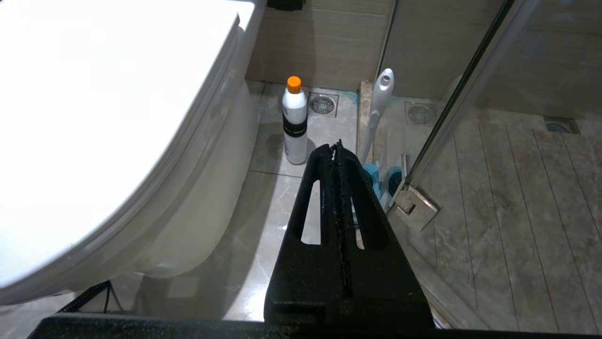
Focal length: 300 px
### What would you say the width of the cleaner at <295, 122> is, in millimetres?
I'd estimate 61 mm.

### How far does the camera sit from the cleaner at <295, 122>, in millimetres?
748 mm or so.

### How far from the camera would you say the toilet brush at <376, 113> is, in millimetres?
I'd estimate 476 mm.

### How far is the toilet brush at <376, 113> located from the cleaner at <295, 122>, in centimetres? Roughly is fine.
Best guess: 30 cm.

